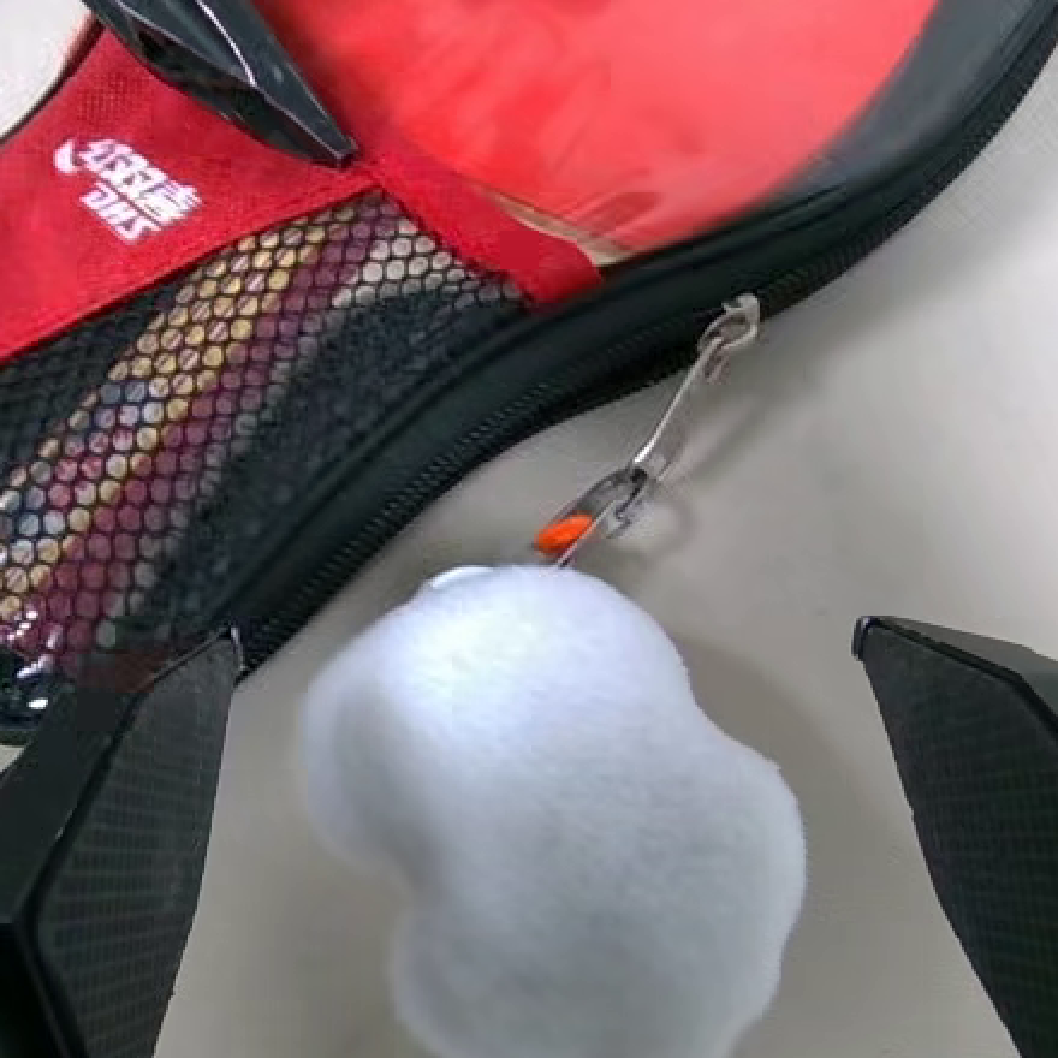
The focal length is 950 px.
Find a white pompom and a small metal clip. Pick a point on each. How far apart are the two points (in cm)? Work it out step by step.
White pompom: at (592, 852), depth ≈ 9.5 cm
Small metal clip: at (609, 506), depth ≈ 14.7 cm
Offset in the image plane ≈ 4.0 cm
Depth offset = 14.7 − 9.5 = 5.2 cm
Total distance = √(offset in the image plane² + depth offset²) = √(4.0² + 5.2²) = 6.6 cm
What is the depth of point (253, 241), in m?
0.154
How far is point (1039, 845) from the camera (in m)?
0.073
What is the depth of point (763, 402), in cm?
14.8
